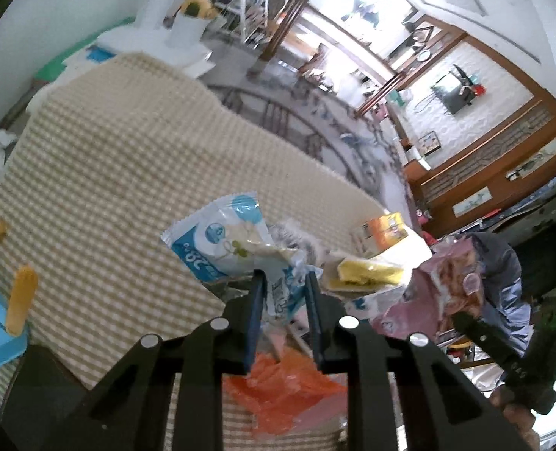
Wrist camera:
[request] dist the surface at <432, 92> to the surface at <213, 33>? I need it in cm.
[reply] About 361.1 cm apart.
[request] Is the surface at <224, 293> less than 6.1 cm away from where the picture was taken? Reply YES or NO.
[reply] NO
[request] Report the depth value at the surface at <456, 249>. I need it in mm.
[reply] The camera is 179 mm from the surface at <456, 249>.
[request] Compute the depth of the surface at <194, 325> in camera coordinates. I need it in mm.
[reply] Maybe 189 mm.
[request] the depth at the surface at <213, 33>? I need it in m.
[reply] About 0.444 m.
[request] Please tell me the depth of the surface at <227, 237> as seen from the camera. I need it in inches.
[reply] Approximately 4.9 in.
